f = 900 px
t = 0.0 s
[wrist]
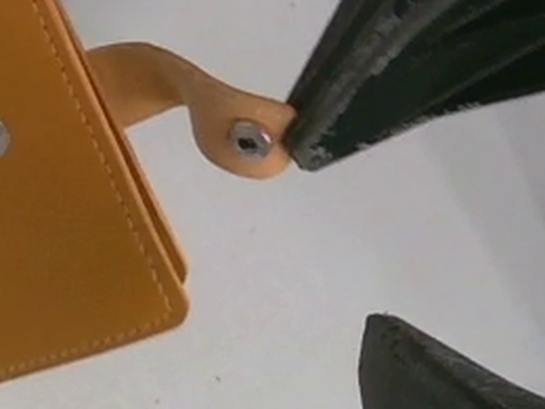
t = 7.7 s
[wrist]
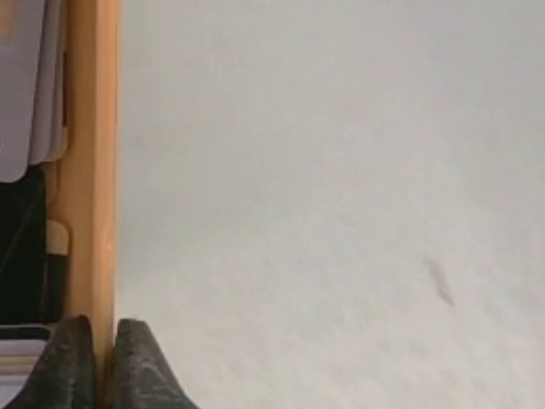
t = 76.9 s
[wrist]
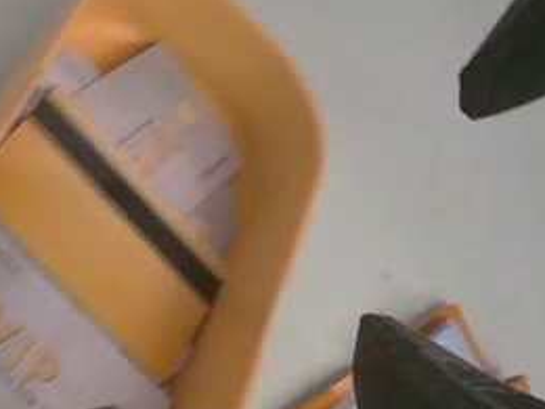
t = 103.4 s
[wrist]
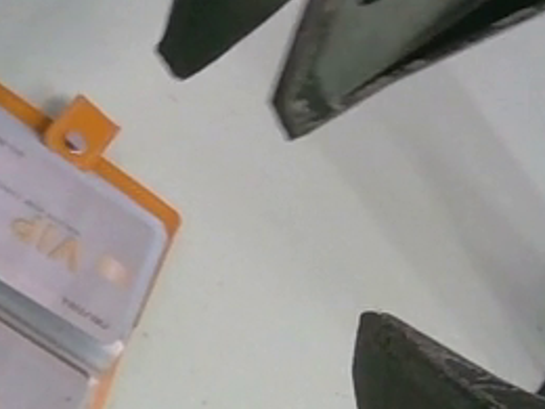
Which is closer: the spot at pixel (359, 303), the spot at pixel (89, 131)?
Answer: The spot at pixel (89, 131).
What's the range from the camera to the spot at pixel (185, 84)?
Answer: Roughly 40.5 centimeters.
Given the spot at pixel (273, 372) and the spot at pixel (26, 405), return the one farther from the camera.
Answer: The spot at pixel (273, 372).
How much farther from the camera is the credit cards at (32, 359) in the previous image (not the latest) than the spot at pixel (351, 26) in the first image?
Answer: 6.7 centimeters.
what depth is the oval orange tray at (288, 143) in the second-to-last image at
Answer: Roughly 32.5 centimeters.
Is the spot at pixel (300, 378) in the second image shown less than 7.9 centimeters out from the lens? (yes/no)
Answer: No.
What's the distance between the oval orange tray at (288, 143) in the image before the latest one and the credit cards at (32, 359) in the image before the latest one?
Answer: Roughly 12.7 centimeters.
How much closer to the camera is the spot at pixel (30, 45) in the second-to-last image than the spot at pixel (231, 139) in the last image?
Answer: 11.1 centimeters.
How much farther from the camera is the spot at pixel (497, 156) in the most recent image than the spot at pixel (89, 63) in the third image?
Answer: 24.4 centimeters.
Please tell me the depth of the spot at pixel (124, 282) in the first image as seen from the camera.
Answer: Roughly 18.3 centimeters.
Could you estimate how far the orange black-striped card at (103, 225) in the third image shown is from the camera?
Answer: Roughly 27.5 centimeters.
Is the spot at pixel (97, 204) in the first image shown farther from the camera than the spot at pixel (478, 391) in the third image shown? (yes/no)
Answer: Yes.
